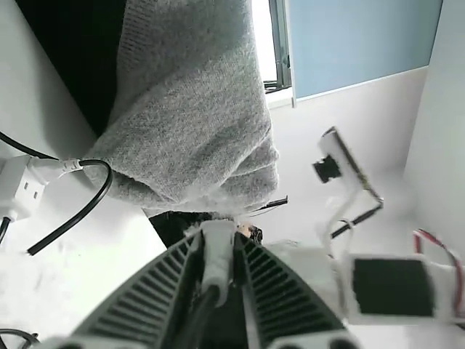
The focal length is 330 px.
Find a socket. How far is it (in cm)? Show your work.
Location: (18, 187)
Endpoints: (22, 156), (22, 219)
Size in pixels = 219 - 156 = 63 px
Actual size ~ 5.6 cm
Depth = focal length * actual size / size in pixels = 330 * 5.6 / 63 = 29.3 cm
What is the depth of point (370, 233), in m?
3.156
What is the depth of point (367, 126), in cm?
275.3
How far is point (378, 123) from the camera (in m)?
2.747
